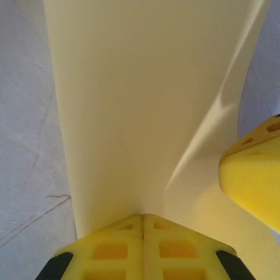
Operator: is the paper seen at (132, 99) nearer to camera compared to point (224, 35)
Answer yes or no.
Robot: yes
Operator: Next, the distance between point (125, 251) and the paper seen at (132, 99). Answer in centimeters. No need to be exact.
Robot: I get 5 centimeters.
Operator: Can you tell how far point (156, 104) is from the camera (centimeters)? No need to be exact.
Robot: 9 centimeters, roughly.
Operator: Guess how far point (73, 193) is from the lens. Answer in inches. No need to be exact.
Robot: About 3 inches.
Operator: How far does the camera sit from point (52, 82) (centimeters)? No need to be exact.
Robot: Around 7 centimeters.
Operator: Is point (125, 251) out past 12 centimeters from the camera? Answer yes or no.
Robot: no
